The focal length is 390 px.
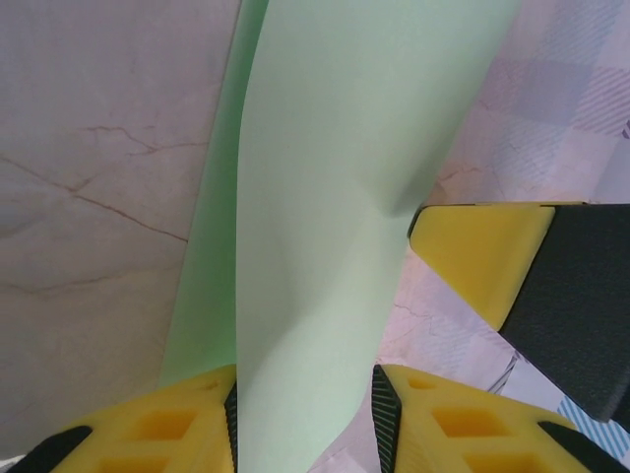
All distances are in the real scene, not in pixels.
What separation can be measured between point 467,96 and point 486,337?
28.1 centimetres

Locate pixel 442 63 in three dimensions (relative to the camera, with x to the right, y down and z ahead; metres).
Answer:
(0.042, -0.054, 0.120)

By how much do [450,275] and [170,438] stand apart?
3.28 inches

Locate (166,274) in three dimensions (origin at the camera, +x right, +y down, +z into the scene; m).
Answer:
(-0.029, 0.008, 0.079)

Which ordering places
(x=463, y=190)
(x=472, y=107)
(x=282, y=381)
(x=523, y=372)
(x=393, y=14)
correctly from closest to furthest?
(x=393, y=14), (x=282, y=381), (x=472, y=107), (x=463, y=190), (x=523, y=372)

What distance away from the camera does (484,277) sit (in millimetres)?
105

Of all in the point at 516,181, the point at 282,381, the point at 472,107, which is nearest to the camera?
the point at 282,381

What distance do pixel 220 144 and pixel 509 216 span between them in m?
0.076

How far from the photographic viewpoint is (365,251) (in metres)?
0.130

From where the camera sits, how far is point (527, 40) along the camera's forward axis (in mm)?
161

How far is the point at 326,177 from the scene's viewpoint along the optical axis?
0.331 ft

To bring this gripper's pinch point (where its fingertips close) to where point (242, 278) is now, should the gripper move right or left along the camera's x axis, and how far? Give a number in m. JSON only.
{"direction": "left", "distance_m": 0.017}

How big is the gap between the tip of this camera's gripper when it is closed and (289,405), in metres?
0.043

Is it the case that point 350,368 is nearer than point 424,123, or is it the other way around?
point 424,123

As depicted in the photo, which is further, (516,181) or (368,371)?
(516,181)

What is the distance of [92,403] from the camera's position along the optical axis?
78mm

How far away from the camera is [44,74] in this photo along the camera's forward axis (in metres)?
0.052

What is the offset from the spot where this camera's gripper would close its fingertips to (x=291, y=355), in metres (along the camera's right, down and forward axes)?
(-0.006, 0.001, 0.027)

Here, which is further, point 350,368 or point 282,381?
point 350,368

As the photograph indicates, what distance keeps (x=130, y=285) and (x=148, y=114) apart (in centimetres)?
3.2

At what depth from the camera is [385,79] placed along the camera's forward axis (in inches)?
4.03

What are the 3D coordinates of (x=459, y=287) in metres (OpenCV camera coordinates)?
(0.043, 0.014, 0.111)

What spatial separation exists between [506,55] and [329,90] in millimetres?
105

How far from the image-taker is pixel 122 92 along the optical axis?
60mm

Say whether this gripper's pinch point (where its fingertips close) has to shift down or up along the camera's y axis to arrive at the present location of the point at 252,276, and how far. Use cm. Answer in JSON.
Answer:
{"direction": "up", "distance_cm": 2.6}

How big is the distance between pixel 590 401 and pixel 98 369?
0.376ft

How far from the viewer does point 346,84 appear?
0.093 metres
